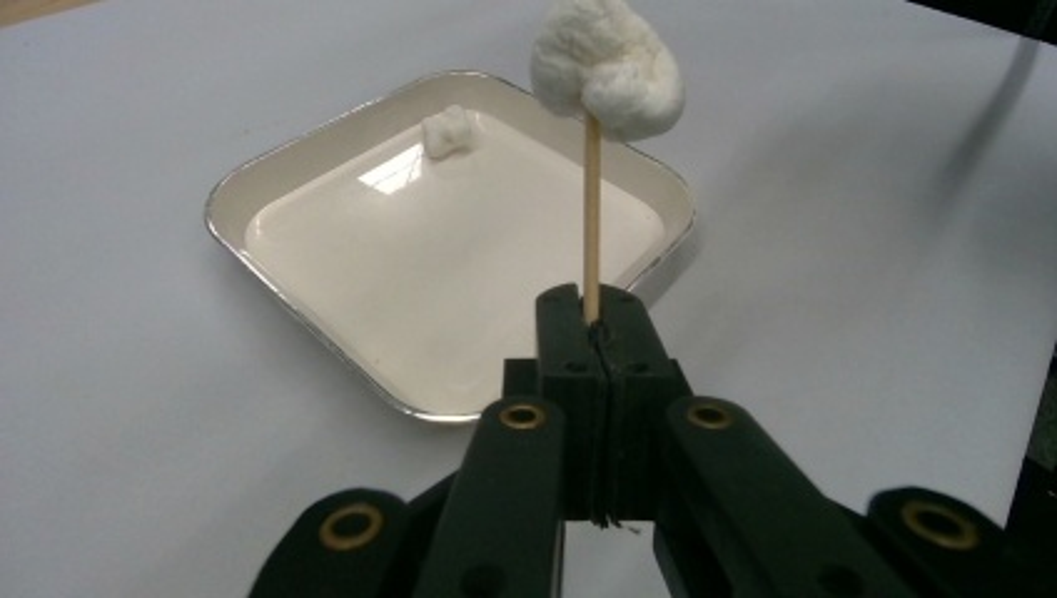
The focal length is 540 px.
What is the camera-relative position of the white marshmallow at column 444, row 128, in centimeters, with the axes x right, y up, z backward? (-3.8, 7.7, -24.3)
